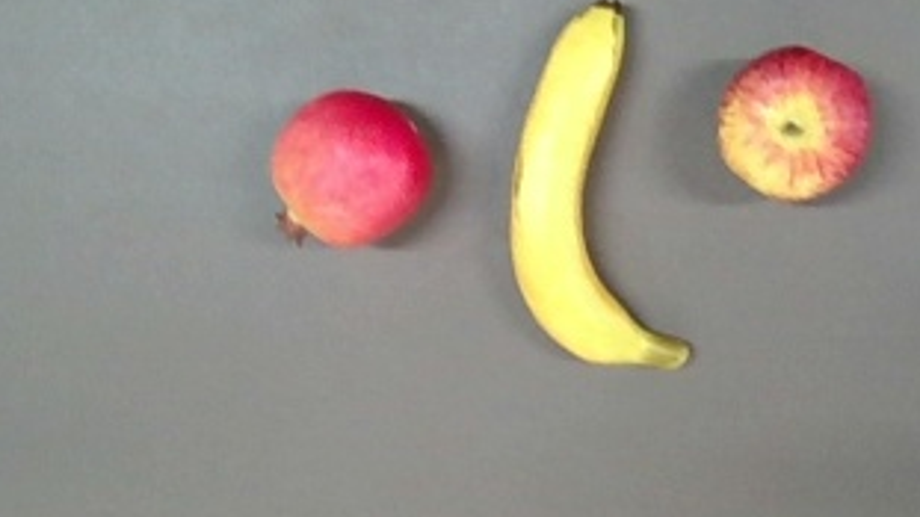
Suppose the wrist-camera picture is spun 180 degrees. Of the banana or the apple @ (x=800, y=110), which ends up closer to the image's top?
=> the banana
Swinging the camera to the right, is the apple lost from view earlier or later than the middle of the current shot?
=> later
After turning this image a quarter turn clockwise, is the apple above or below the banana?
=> below
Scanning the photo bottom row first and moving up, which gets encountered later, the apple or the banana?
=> the apple
